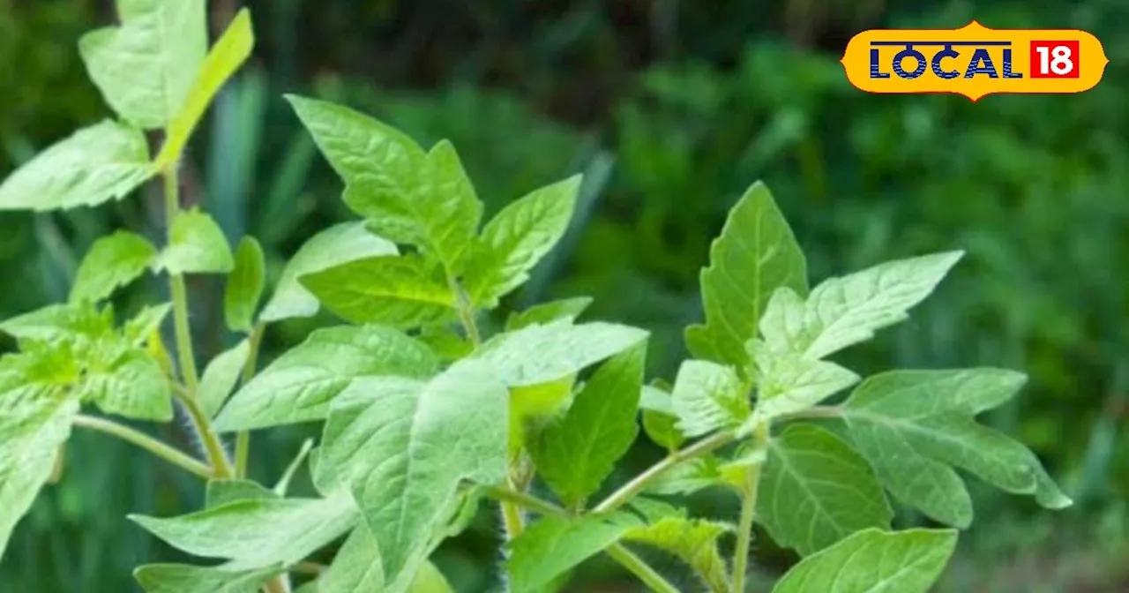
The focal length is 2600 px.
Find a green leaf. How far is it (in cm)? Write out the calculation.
Pixel: (257, 529)
Opposite edges: (131, 520), (355, 522)
Apparent span = √((355 - 131)² + (522 - 520)²) = 224 px
Physical span ≈ 5.7 cm
Distance from the camera = focal length · physical span / apparent span = 2600 · 5.7 / 224 = 66.2 cm
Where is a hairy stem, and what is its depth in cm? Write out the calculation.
Pixel: (186, 341)
Opposite edges: (164, 172), (216, 476)
Apparent span = √((216 - 164)² + (476 - 172)²) = 308 px
Physical span ≈ 8.9 cm
Distance from the camera = focal length · physical span / apparent span = 2600 · 8.9 / 308 = 75.1 cm
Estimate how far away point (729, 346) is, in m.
0.713
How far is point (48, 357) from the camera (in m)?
0.702
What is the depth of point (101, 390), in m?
0.694
